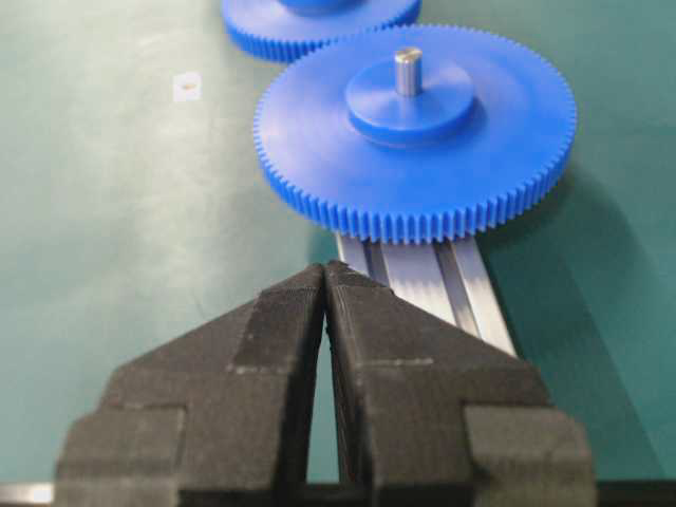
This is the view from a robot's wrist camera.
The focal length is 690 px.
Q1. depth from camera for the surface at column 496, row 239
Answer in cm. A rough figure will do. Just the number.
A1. 33

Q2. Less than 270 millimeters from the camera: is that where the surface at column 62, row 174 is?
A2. No.

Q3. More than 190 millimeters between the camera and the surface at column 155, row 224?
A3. Yes.

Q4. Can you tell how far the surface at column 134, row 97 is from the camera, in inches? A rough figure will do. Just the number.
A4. 18

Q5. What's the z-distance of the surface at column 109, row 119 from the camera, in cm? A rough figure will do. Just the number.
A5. 44

